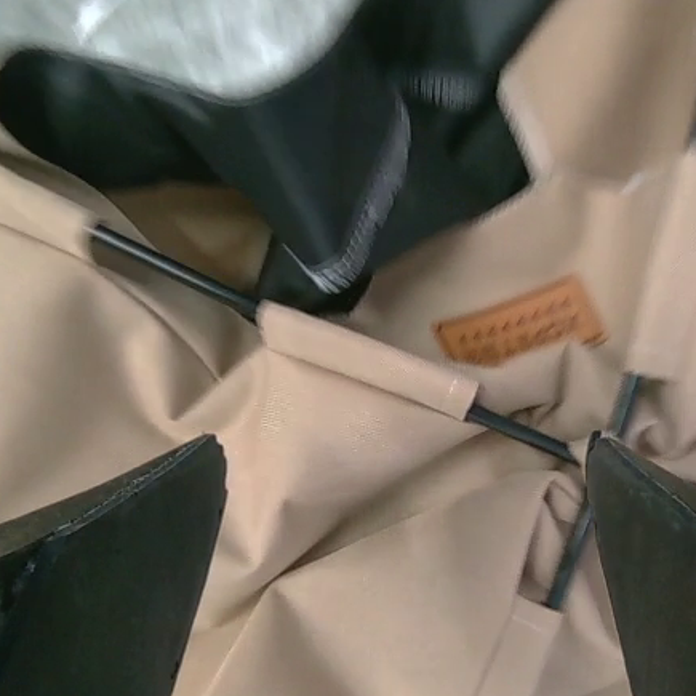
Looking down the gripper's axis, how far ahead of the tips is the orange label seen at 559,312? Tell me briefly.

113 mm more.

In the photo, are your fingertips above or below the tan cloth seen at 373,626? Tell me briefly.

In the photo, the fingertips are above the tan cloth seen at 373,626.

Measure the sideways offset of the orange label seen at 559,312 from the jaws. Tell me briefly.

About 61 mm to the right, I think.

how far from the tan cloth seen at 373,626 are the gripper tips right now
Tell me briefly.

The fingertips are 99 mm from the tan cloth seen at 373,626.

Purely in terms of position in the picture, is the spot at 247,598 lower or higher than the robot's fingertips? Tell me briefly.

In the picture, the spot at 247,598 appears lower than the robot's fingertips.

